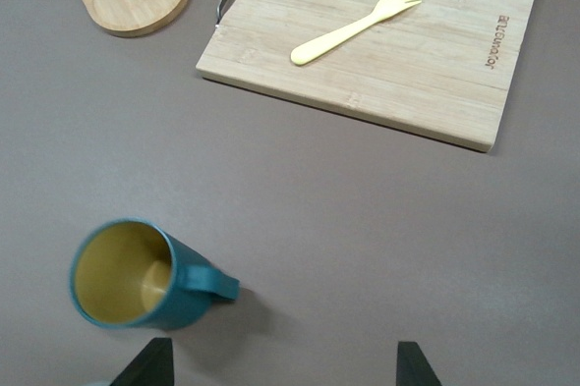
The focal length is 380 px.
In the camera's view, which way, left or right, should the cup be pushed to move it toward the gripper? right
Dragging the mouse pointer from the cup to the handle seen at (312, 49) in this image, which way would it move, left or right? right
